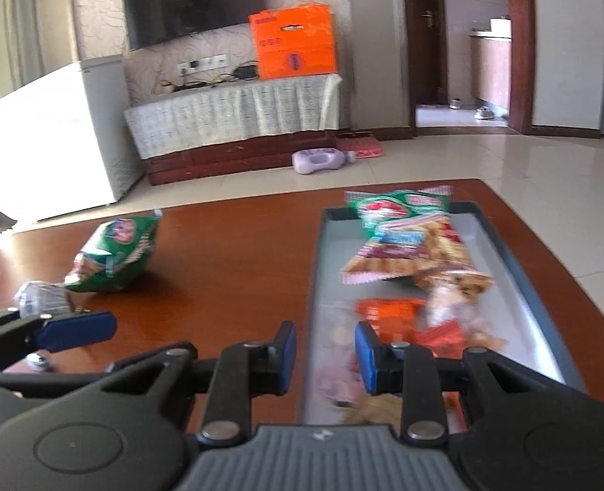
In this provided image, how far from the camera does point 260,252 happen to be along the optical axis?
39.8 cm

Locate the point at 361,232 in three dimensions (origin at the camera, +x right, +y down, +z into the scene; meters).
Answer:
(0.062, -0.014, 0.364)

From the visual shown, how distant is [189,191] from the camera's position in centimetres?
188.9

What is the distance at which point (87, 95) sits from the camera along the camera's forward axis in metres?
1.525

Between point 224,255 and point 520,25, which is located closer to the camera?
point 224,255

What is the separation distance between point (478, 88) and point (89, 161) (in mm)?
3462

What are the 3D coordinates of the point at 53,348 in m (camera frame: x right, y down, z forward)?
(-0.144, 0.058, 0.156)

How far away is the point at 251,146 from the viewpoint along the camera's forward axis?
192.7cm

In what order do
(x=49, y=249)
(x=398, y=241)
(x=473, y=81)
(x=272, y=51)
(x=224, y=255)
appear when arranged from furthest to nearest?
(x=473, y=81) > (x=272, y=51) > (x=49, y=249) > (x=224, y=255) > (x=398, y=241)

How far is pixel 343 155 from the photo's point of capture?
1834mm

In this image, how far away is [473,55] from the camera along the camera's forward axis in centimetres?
289.5

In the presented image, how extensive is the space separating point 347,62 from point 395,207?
6.682 feet

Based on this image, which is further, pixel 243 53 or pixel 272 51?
pixel 243 53

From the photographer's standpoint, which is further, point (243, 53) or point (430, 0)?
point (430, 0)

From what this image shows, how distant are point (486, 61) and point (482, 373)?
3602 millimetres

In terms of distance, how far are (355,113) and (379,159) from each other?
0.452 meters

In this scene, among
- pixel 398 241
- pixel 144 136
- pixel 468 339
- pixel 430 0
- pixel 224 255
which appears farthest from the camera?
pixel 430 0

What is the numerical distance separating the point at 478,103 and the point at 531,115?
1.144m

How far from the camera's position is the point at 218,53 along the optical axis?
1994 mm

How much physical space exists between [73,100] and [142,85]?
2.238ft

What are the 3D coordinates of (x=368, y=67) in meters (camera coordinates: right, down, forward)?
(0.410, -1.140, 1.994)

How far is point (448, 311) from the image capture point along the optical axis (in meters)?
0.236

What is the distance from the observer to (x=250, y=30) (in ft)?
6.274
